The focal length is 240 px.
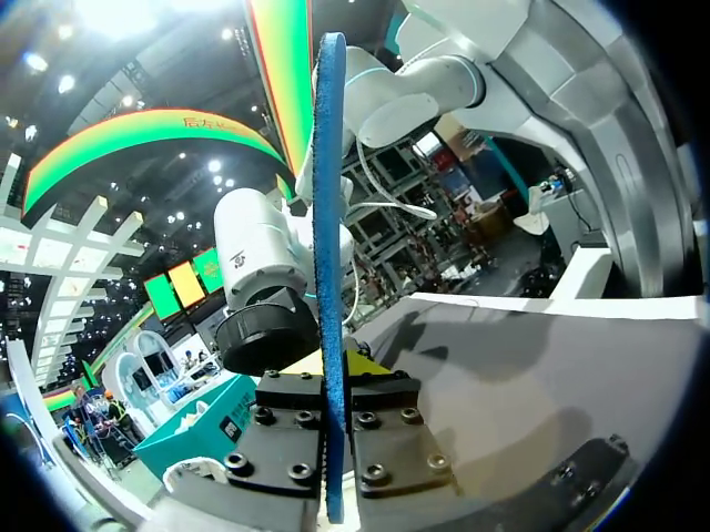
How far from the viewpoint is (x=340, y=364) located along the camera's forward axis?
7.8cm

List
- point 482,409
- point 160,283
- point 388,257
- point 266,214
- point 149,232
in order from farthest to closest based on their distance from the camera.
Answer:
point 160,283 → point 149,232 → point 388,257 → point 266,214 → point 482,409

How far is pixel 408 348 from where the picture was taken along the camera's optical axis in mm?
500

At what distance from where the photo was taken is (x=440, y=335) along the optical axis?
459 mm

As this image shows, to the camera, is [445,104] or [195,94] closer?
[445,104]

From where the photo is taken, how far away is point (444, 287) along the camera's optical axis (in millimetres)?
2752

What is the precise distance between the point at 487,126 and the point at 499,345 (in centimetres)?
43.4

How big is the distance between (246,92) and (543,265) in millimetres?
5810

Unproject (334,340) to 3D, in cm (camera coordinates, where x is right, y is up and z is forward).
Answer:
(-0.4, -2.6, 7.7)

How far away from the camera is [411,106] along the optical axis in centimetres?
28.8

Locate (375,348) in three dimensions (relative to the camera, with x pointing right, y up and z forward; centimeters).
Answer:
(8.0, -23.3, 62.7)

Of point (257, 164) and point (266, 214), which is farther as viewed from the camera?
point (257, 164)

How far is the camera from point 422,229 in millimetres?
2388

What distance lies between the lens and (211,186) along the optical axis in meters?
5.218

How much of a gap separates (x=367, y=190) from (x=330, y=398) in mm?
2415

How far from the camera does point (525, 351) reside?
234mm

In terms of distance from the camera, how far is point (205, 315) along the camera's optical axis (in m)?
5.923

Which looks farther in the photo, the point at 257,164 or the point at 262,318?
the point at 257,164

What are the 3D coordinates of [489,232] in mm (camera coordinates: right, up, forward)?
(2253, 523, 3190)

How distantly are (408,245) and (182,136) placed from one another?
406.3 centimetres

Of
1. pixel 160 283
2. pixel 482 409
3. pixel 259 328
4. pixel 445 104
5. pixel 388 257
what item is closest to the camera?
pixel 259 328

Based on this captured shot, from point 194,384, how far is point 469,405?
6.118 metres

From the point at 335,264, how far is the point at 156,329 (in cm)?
797.1
